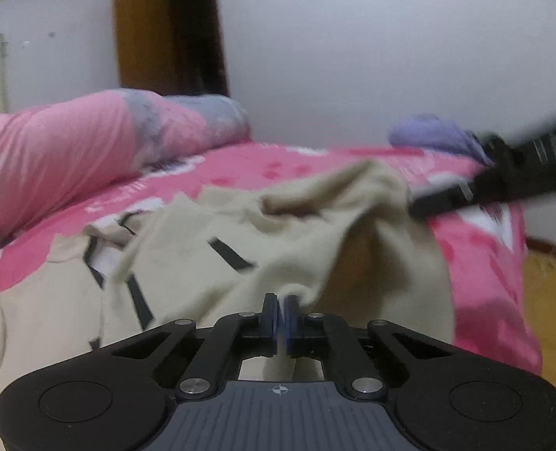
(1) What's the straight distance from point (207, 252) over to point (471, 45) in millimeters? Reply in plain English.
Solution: 1400 mm or so.
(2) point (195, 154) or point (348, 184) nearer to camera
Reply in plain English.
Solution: The nearer one is point (348, 184).
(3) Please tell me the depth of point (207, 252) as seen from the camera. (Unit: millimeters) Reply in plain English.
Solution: It's 297 mm away.
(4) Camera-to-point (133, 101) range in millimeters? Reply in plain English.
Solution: Maybe 750 mm.
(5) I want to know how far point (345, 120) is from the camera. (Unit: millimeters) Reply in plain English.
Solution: Somewhere near 1507 mm.
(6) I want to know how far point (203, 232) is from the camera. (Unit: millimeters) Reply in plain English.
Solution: It's roughly 336 mm from the lens.
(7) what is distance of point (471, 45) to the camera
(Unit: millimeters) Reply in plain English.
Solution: Roughly 891 mm.
